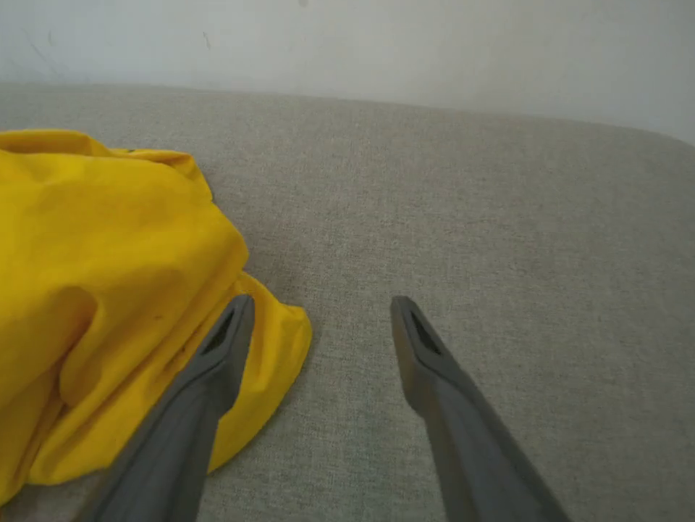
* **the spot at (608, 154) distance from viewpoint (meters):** 0.314
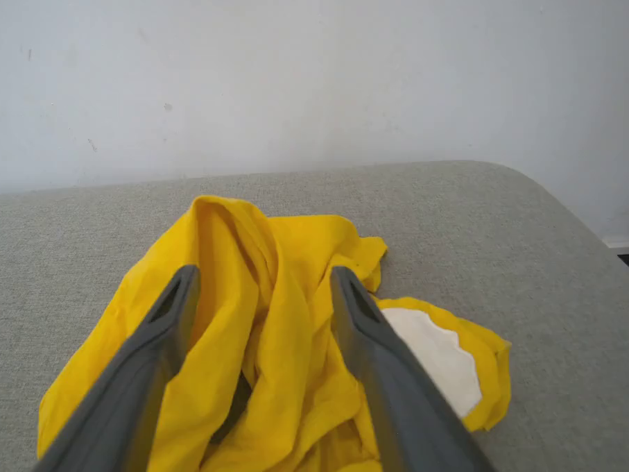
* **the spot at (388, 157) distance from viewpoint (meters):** 0.541
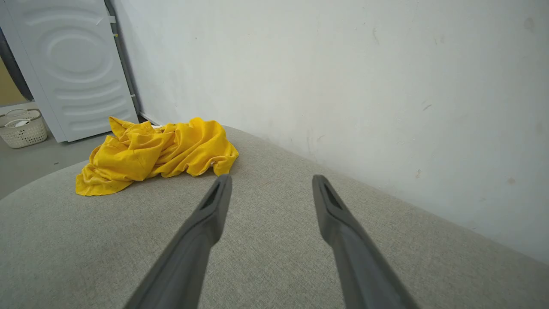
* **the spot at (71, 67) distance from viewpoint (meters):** 1.136
